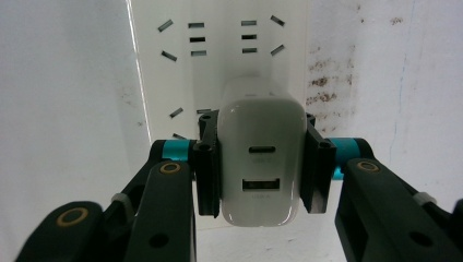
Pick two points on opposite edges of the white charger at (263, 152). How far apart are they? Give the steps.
Physical span ~ 3.0 cm
Opposite edges: (221, 152), (303, 152)
Span in pixels = 303 - 221 = 82 px
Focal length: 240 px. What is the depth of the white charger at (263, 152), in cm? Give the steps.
Distance from the camera = focal length * physical span / span in pixels = 240 * 3.0 / 82 = 8.8 cm
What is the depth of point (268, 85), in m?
0.09
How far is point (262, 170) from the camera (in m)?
0.09
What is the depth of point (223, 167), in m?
0.09
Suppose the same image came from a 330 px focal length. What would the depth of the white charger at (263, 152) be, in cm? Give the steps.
Distance from the camera = focal length * physical span / span in pixels = 330 * 3.0 / 82 = 12.1 cm
